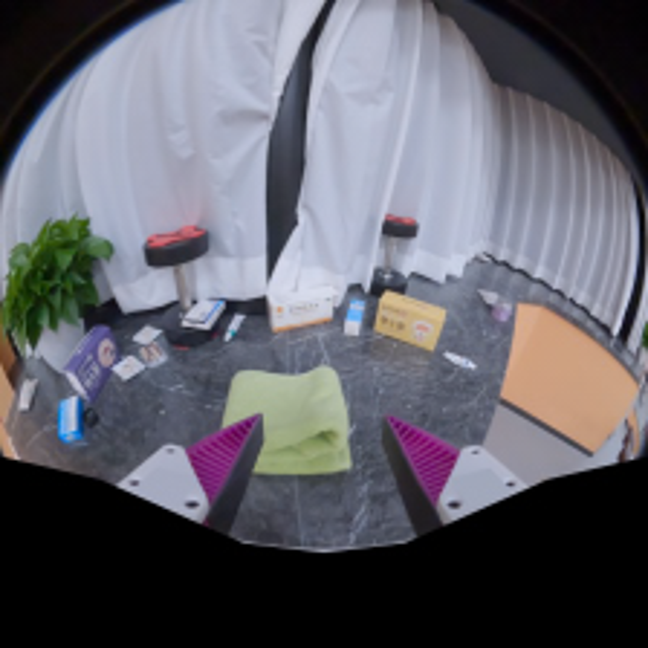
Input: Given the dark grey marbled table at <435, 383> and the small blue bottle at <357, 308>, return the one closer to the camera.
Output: The dark grey marbled table.
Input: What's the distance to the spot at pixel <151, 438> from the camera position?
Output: 34 cm.
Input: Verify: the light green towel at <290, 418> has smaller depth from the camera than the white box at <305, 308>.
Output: Yes.
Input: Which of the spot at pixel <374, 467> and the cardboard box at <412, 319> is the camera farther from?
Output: The cardboard box at <412, 319>.
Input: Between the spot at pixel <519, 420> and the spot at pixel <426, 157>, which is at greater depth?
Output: The spot at pixel <519, 420>.
